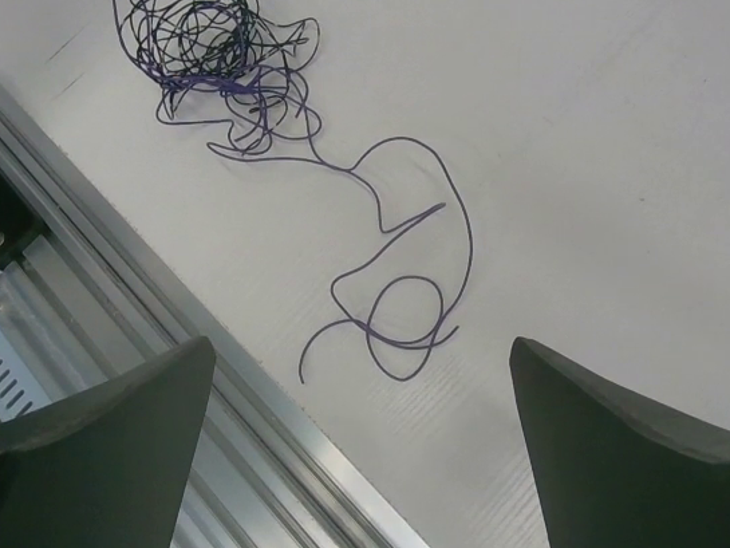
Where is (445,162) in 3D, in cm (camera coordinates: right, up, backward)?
(6.0, 8.3, -39.0)

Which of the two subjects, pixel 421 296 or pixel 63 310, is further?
pixel 63 310

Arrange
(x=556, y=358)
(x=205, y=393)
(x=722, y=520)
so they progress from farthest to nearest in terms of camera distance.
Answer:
(x=205, y=393) → (x=556, y=358) → (x=722, y=520)

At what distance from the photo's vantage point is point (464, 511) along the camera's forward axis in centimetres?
32.0

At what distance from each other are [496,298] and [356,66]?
8.61 inches

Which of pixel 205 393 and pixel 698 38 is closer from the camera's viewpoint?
pixel 205 393

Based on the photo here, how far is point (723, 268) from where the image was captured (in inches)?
13.33

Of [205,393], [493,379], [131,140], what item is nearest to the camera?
[205,393]

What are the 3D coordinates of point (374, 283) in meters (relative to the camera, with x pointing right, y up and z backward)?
(0.007, -0.006, -0.371)

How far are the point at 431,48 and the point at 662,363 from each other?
28.7 cm

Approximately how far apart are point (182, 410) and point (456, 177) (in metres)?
0.301

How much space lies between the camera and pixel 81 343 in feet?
1.292

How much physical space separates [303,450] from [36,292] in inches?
9.98

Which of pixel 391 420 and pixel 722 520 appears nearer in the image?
pixel 722 520

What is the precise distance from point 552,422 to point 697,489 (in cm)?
5.1

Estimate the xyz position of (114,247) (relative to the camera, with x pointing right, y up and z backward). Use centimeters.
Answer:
(-19.9, 2.2, -41.4)

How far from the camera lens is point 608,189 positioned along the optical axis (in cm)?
36.6

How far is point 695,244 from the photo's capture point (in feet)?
1.134

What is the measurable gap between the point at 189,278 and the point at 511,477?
0.874 ft

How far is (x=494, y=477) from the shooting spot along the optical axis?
32.3 cm

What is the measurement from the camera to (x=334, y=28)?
0.439 m

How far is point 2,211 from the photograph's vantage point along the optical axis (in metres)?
0.425

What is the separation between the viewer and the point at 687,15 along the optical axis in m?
0.395
